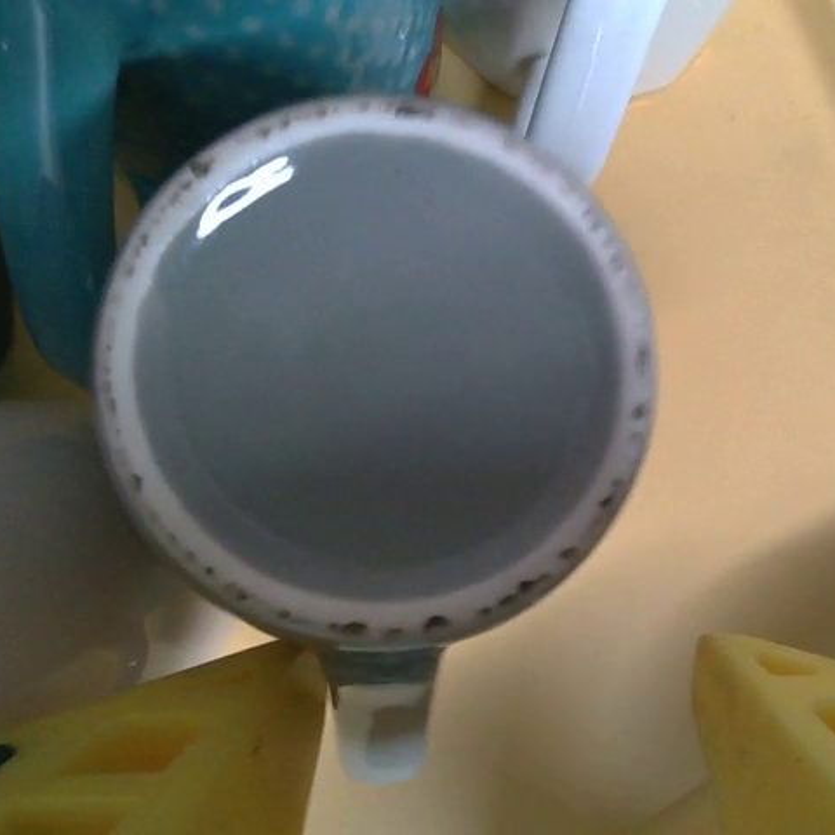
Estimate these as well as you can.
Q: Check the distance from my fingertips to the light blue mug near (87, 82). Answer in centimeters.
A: About 9.1 cm
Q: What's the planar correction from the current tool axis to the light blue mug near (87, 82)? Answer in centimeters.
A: 5.0 cm left, then 7.3 cm up
